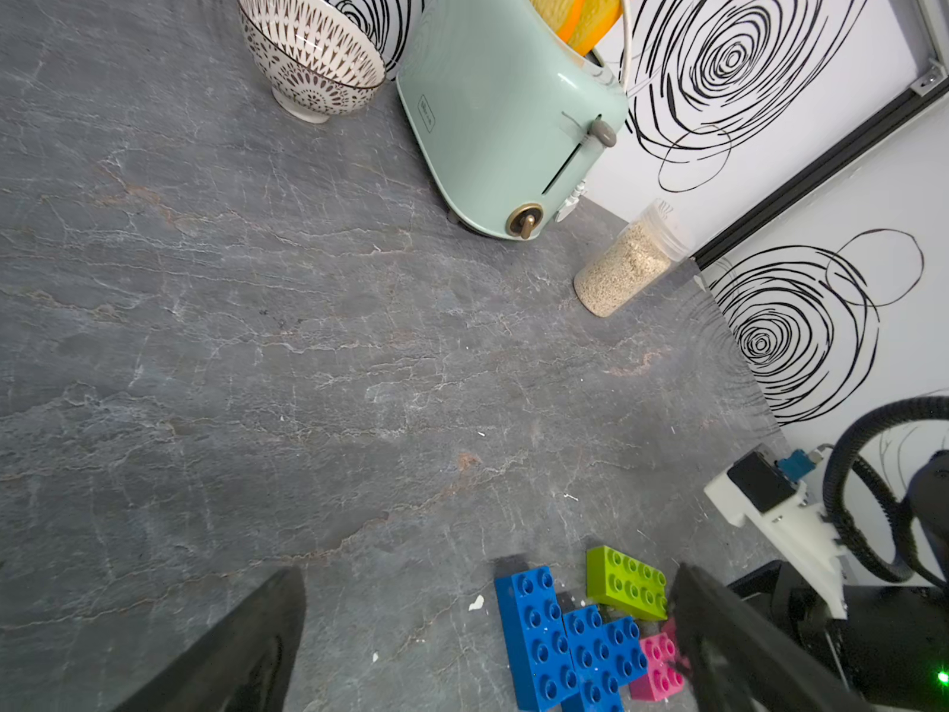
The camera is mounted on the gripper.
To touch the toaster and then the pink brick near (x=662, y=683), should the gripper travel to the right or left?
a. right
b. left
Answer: a. right
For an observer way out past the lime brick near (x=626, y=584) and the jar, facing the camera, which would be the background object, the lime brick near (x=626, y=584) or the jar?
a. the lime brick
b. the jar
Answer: a. the lime brick
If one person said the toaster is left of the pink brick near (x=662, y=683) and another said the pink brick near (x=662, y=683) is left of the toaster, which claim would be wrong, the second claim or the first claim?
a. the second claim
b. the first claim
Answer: a. the second claim
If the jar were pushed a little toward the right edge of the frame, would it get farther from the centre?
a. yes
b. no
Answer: a. yes
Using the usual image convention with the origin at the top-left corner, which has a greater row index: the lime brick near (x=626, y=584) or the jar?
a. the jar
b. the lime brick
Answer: b. the lime brick
